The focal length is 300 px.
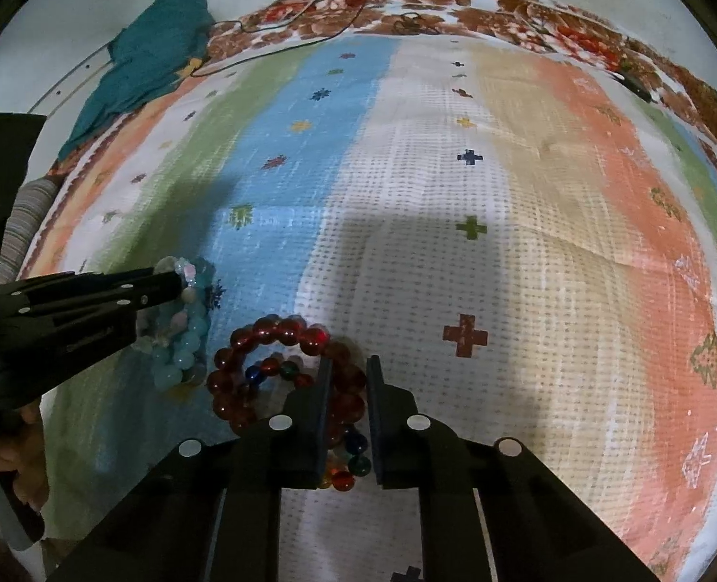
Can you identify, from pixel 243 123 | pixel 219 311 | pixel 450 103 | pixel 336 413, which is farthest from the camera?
pixel 243 123

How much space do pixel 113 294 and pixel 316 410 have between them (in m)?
0.11

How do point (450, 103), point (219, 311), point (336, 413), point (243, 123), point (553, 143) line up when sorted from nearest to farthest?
point (336, 413) < point (219, 311) < point (553, 143) < point (450, 103) < point (243, 123)

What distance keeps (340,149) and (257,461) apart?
202 millimetres

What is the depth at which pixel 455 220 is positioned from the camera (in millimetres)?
152

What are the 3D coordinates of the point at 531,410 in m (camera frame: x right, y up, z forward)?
(0.075, -0.051, 0.104)

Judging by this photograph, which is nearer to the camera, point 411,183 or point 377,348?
point 377,348

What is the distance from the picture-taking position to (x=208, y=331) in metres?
0.15

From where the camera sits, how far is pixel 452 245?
14.5cm

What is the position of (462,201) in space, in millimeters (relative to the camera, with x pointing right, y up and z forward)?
(60, 52, 157)

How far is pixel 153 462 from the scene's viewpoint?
0.12m

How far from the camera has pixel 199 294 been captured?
15.8cm

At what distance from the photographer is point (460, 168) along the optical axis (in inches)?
6.71

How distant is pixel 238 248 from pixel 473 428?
0.16 metres

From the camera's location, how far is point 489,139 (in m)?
0.18

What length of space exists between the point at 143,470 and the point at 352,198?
0.693ft

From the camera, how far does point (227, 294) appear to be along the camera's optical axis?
15.9 cm

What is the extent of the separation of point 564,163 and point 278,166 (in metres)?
0.22

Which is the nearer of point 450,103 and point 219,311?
point 219,311

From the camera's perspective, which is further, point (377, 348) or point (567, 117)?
point (567, 117)

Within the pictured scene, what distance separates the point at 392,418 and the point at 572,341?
0.10m

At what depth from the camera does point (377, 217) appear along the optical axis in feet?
0.53

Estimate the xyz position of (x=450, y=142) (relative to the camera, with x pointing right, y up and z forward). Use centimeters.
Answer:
(6.6, 10.6, 18.5)
